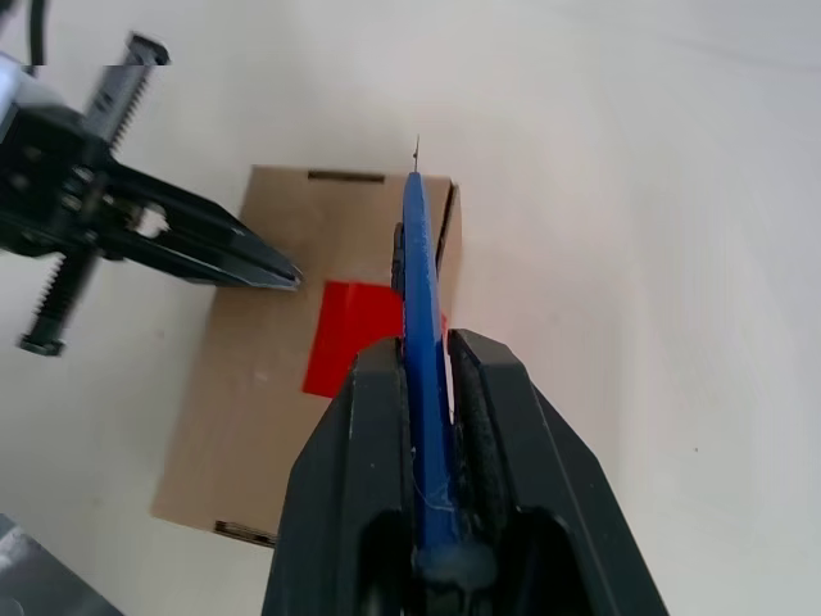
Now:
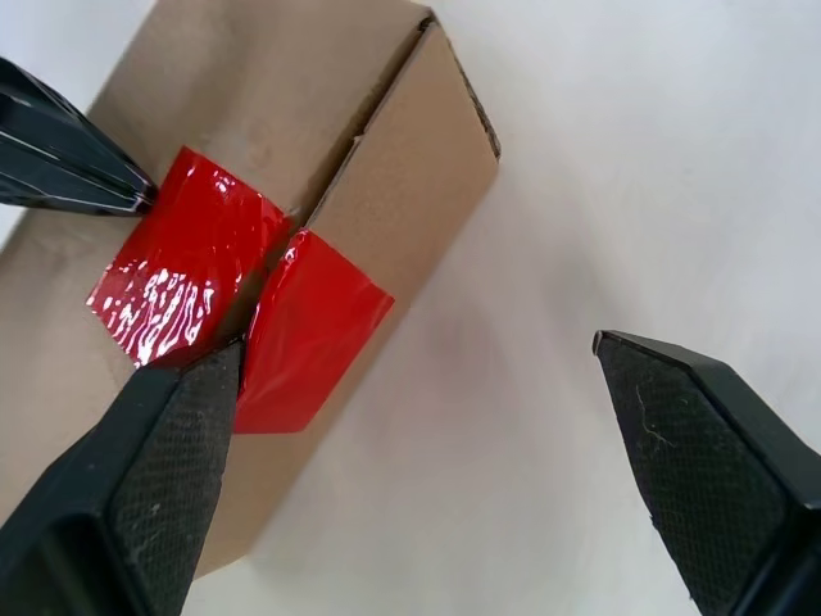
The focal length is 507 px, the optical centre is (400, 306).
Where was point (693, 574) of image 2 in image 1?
on the gripper
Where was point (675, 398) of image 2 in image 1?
on the gripper
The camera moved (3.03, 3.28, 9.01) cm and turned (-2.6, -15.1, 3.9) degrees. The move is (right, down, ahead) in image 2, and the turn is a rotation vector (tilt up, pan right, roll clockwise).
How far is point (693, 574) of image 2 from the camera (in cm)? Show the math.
In image 1: it moves with the camera, so can't triangulate
Depth ≈ 7.0 cm
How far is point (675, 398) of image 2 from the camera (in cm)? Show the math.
In image 1: it moves with the camera, so can't triangulate
Depth ≈ 7.4 cm
